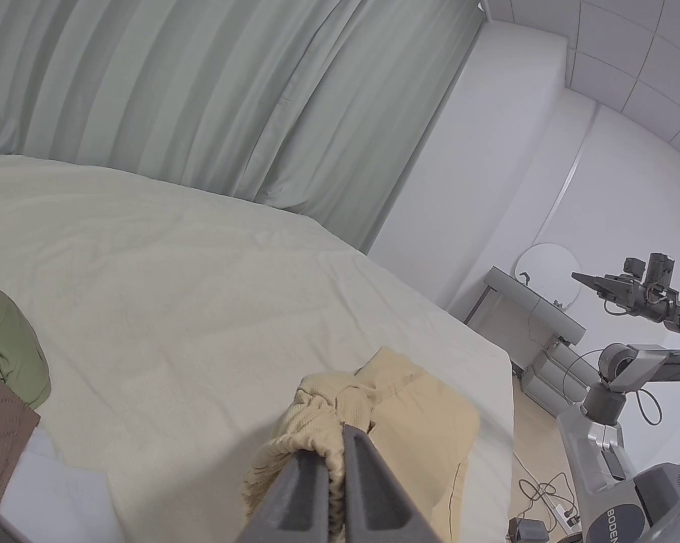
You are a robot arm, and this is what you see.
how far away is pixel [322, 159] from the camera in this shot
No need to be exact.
approx. 155 cm
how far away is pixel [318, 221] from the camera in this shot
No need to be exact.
approx. 186 cm
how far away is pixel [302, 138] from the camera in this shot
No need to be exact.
approx. 137 cm
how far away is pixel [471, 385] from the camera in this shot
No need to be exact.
approx. 58 cm
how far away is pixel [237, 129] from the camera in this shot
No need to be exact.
approx. 114 cm
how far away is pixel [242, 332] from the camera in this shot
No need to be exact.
approx. 37 cm
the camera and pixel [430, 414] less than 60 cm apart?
yes
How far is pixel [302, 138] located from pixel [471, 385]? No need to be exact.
approx. 140 cm
